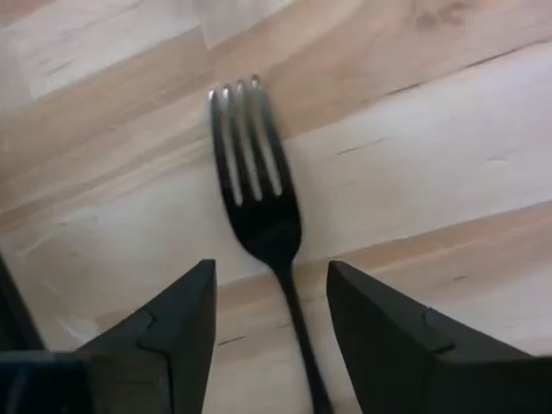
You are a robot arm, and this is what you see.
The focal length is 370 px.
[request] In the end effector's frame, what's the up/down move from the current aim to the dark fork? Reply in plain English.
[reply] Seen from the wrist camera, the dark fork sits off the gripper axis vertically, at 16 millimetres up.
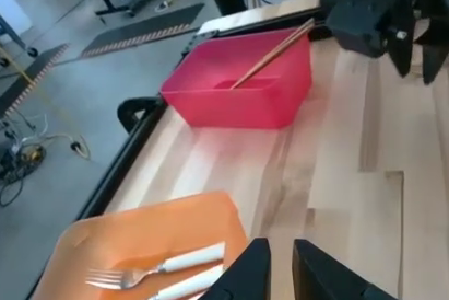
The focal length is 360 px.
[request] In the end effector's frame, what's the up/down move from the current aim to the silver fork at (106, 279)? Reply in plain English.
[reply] Seen from the wrist camera, the silver fork at (106, 279) sits off the gripper axis vertically, at 153 millimetres down.
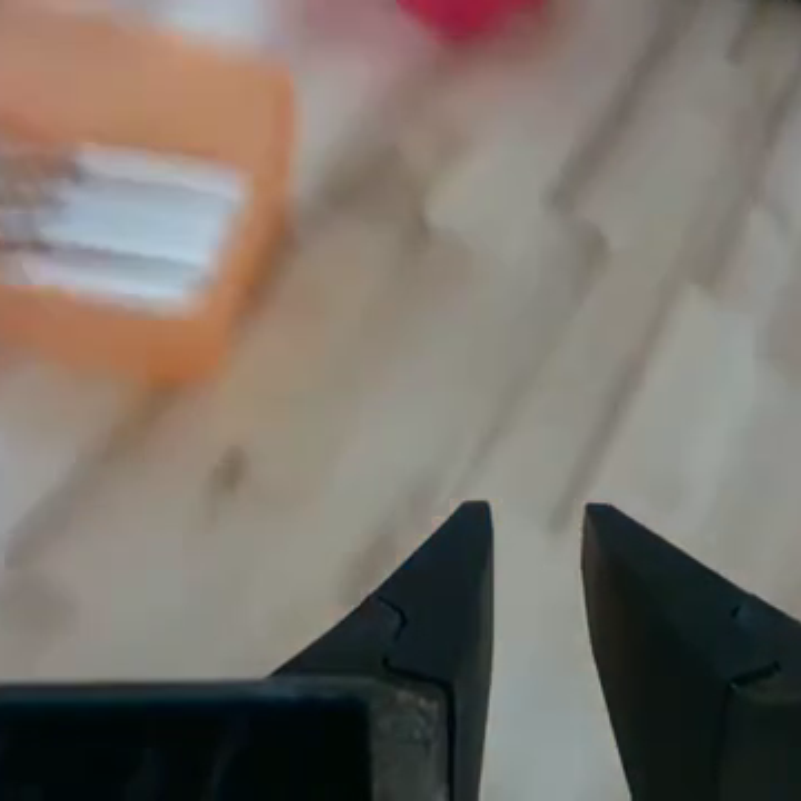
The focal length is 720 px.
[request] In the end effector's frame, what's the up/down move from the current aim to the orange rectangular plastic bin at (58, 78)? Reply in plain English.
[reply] Seen from the wrist camera, the orange rectangular plastic bin sits off the gripper axis vertically, at 84 millimetres up.
